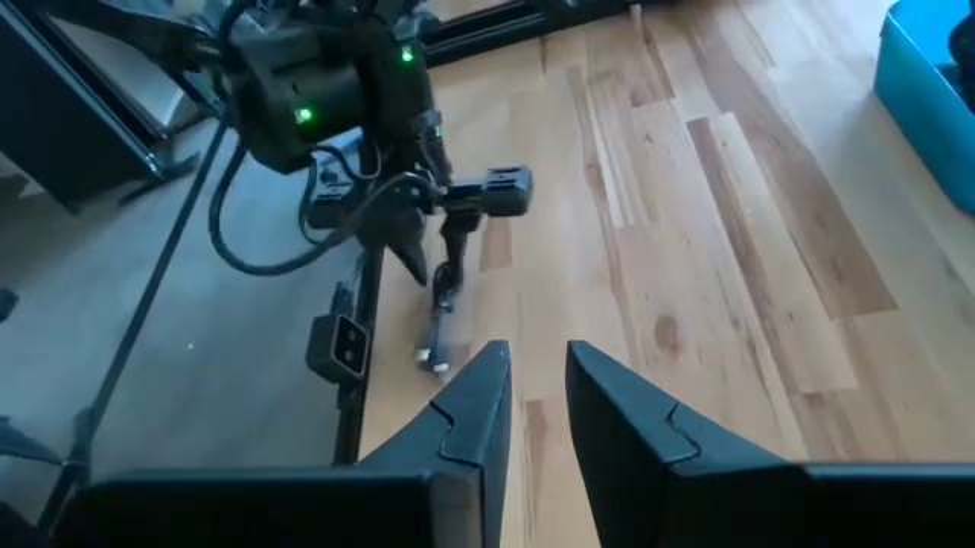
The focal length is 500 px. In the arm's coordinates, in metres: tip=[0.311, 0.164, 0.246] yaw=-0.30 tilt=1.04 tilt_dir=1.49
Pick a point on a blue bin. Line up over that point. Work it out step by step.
Blue bin: at (922, 101)
Going straight down, the gripper lands at: (655, 538)
Error right in the picture: about 0.254 m
Error up in the picture: about 0.279 m
Picture right, in the arm's axes = (cos(yaw), sin(yaw)) = (cos(-0.30), sin(-0.30)) = (0.955, -0.296)
Picture up, in the arm's axes = (-sin(yaw), cos(yaw)) = (0.296, 0.955)
Move = error right * picture right + error up * picture up = 0.254 * (0.955, -0.296) + 0.279 * (0.296, 0.955) = (0.325, 0.191) m
New position = tip + move = (0.311, 0.164) + (0.325, 0.191) = (0.636, 0.355) m
Length of the move = sqrt(0.325^2 + 0.191^2) = 0.377 m
Lined up before the move (within 0.02 m)? 0.377 >= 0.02, so no
